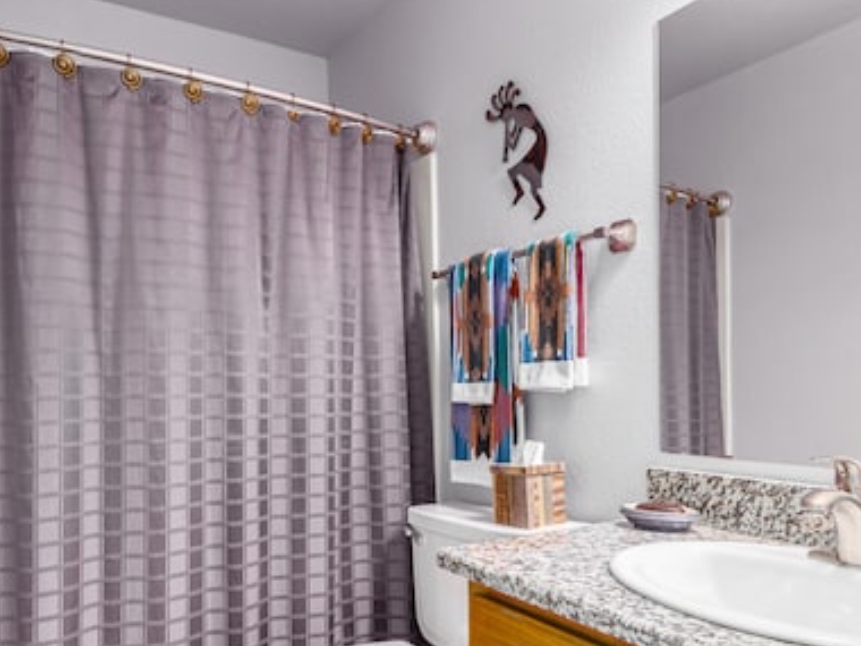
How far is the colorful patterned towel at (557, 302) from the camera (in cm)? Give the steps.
Opposite edges: (553, 238), (552, 391)
Real span: about 35.9 cm
Apparent span = sqrt((553 - 552)^2 + (391 - 238)^2) = 153 px
Focal length: about 650 px
Distance = focal length * real span / apparent span = 650 * 35.9 / 153 = 152.5 cm
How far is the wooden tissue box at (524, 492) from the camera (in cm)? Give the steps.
Opposite edges: (492, 495), (566, 496)
Real span: about 16.5 cm
Apparent span = sqrt((566 - 492)^2 + (496 - 495)^2) = 74 px
Distance = focal length * real span / apparent span = 650 * 16.5 / 74 = 144.9 cm
